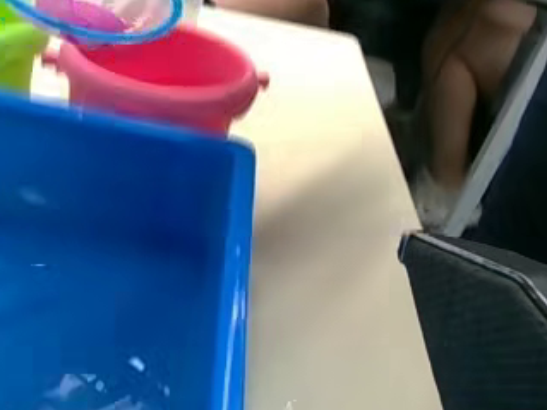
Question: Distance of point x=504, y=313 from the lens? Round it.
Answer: It's roughly 3 inches from the lens.

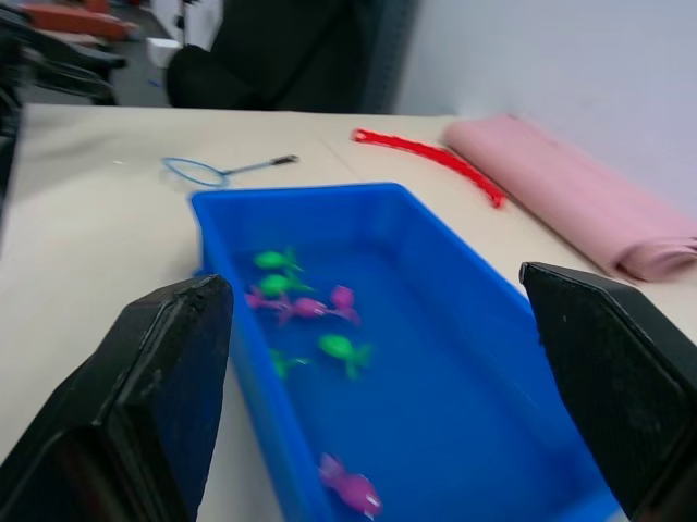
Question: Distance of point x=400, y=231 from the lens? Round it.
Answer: It's roughly 15 inches from the lens.

